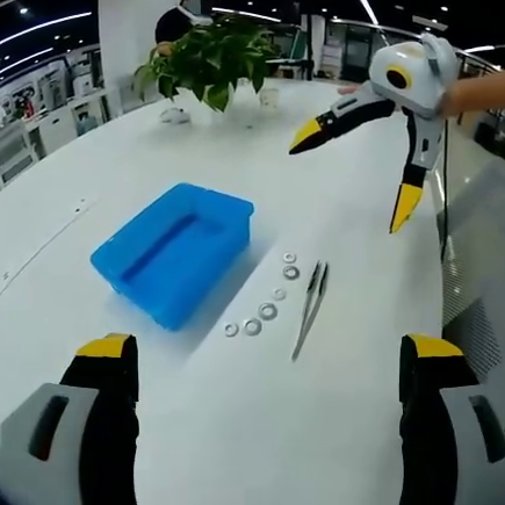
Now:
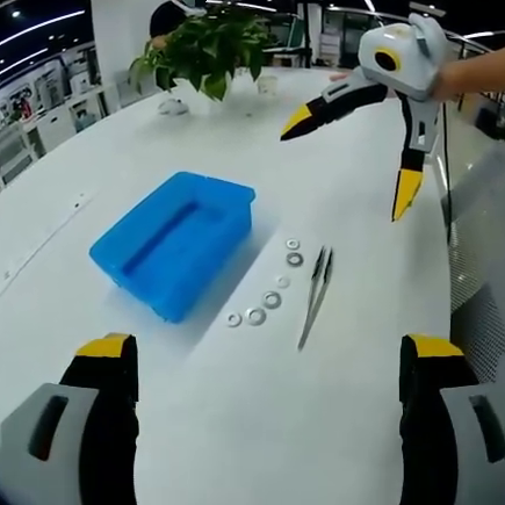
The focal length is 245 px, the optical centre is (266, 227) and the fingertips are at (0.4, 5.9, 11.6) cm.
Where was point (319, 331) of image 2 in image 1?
[314, 341]
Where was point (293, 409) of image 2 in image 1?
[287, 415]
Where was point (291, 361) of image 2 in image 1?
[287, 371]
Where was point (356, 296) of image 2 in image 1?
[351, 308]
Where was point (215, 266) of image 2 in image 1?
[213, 277]
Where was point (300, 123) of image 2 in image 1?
[309, 137]
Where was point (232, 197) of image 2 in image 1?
[231, 210]
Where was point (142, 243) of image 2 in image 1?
[141, 251]
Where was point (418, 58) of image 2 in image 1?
[429, 77]
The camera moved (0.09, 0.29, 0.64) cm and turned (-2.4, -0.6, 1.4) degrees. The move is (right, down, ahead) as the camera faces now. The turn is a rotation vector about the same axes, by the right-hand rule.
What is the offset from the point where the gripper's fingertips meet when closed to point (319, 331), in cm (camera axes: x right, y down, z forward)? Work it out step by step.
Match in image 1: (314, 341)
Lens distortion: too large to triangulate
Depth by eye ≈ 20.4 cm
Right of the camera ≈ 4.8 cm
Down from the camera ≈ 9.4 cm
Offset = (right, down, depth) − fingertips = (4.8, 9.4, 20.4) − (0.4, 5.9, 11.6) = (4.4, 3.5, 8.8) cm
If I closed now, would that point be between the fingertips? no
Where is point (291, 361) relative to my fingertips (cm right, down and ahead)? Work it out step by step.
Match in image 1: (287, 371)
Lens distortion: too large to triangulate
Depth by eye ≈ 18.5 cm
Right of the camera ≈ 2.2 cm
Down from the camera ≈ 11.4 cm
Offset = (right, down, depth) − fingertips = (2.2, 11.4, 18.5) − (0.4, 5.9, 11.6) = (1.8, 5.5, 6.9) cm
If I closed now, would that point be between the fingertips? no
